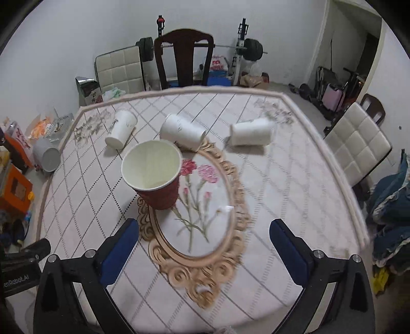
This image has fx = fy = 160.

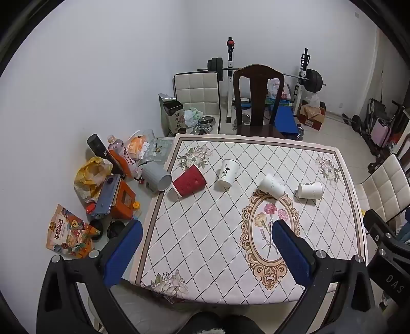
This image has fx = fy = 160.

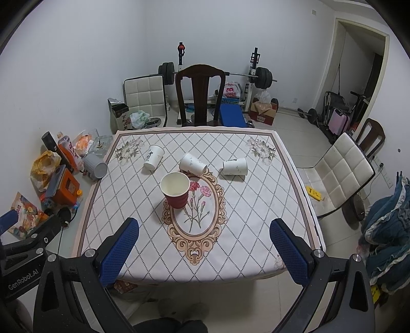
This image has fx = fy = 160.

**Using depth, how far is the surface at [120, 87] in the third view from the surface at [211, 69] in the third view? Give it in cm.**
About 86.8 cm.

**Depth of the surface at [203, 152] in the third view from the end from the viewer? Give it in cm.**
About 37.1 cm.

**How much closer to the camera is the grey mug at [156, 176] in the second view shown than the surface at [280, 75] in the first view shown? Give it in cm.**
155.8 cm.

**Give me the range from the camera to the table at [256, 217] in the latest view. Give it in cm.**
About 51.3 cm.

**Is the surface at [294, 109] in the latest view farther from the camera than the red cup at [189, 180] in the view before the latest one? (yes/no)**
Yes.

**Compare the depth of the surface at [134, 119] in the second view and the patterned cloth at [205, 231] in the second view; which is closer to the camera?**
The patterned cloth at [205, 231] in the second view.

